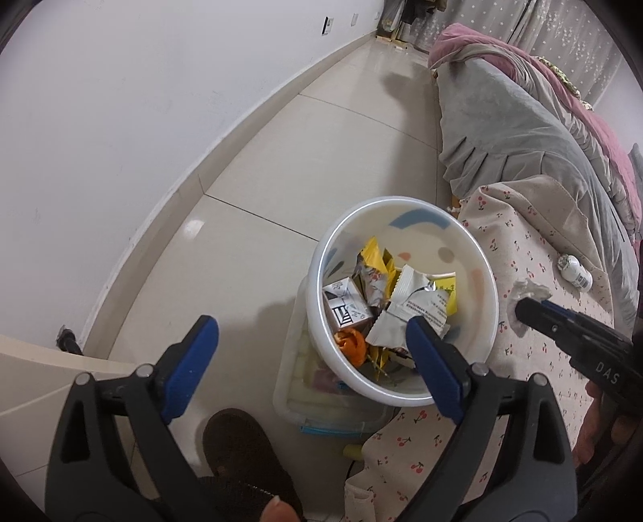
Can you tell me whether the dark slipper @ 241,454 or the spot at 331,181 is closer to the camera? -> The dark slipper @ 241,454
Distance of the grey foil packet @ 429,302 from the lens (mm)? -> Approx. 199mm
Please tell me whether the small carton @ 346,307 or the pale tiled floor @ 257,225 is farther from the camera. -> The pale tiled floor
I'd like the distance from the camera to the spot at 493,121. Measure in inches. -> Approx. 15.3in
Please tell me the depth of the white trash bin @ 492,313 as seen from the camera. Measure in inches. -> Approx. 7.2in
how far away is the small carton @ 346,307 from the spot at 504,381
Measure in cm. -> Approx. 16.2cm
